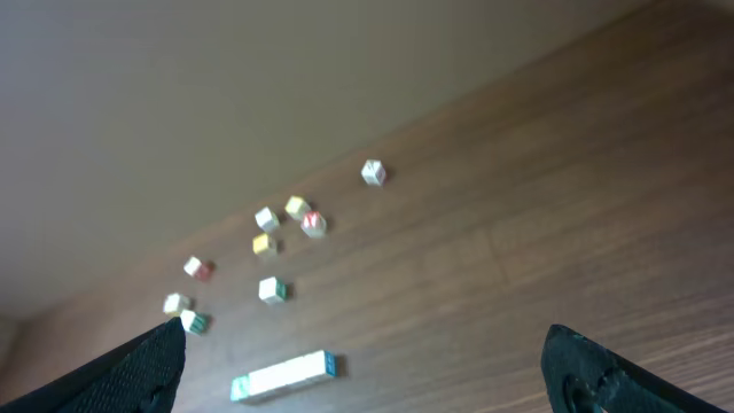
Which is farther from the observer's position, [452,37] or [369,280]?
[452,37]

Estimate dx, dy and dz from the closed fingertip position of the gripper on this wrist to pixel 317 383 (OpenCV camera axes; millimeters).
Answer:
(-63, 207, 408)

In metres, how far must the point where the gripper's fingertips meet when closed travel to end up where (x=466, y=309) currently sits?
0.42

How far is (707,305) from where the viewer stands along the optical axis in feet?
1.24

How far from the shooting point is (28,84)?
1.803ft

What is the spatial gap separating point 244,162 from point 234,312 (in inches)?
11.16

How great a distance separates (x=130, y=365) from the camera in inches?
2.88

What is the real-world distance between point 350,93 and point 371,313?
382 millimetres

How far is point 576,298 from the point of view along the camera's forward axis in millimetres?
431

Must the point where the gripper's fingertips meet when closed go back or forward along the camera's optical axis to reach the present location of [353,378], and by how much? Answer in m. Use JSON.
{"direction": "forward", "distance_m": 0.393}

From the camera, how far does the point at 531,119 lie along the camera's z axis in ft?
2.02

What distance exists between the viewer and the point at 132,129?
2.081ft

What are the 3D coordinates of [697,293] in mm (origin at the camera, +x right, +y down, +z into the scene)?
(350, 92, 386)

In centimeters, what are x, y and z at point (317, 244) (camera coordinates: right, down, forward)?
(-8.1, 6.9, 65.2)

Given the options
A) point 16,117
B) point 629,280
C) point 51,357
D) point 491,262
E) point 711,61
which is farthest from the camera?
point 51,357

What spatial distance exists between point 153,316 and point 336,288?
412 mm

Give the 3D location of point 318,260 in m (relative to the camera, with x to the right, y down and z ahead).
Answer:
(-0.076, 0.093, 0.629)

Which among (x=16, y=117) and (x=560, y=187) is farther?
(x=16, y=117)

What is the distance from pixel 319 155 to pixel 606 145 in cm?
49.0

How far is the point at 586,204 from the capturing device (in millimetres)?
491

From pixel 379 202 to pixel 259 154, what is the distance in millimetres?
257

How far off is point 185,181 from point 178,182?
0.01 meters

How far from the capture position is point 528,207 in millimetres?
524

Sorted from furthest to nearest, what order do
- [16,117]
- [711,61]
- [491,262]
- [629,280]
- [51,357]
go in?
1. [51,357]
2. [16,117]
3. [711,61]
4. [491,262]
5. [629,280]

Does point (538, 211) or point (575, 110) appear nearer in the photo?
point (538, 211)

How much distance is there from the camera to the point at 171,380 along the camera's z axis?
0.09 metres

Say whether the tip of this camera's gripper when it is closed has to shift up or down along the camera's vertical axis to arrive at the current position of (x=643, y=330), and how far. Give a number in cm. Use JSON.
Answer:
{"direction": "down", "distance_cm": 9.7}
